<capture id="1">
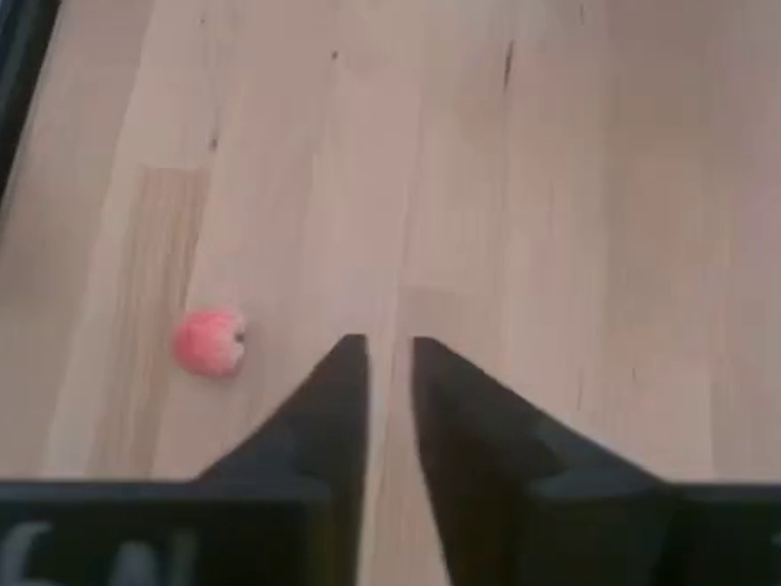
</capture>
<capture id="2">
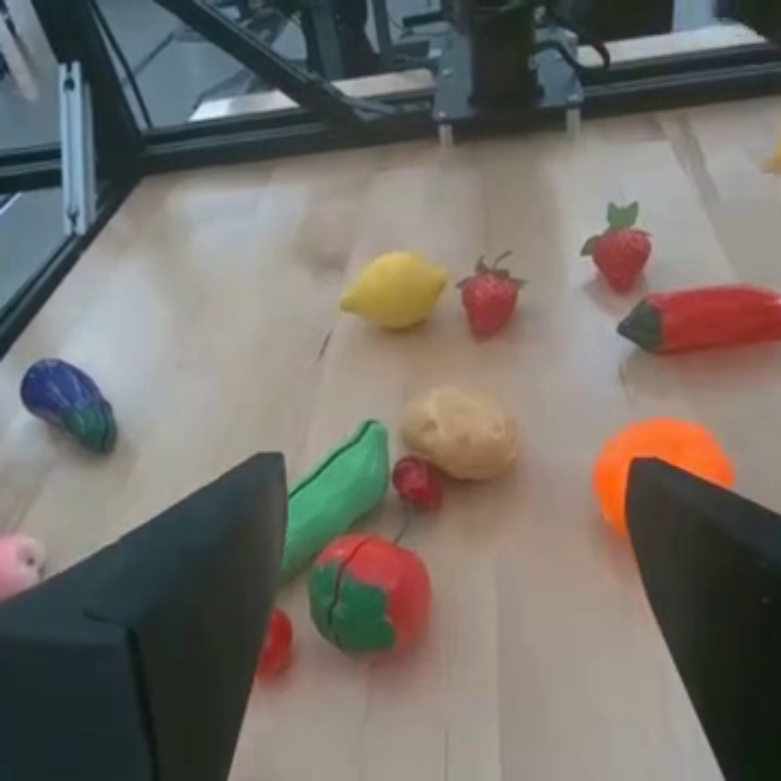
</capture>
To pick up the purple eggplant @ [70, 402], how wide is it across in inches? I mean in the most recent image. That'd be about 1.3 in.
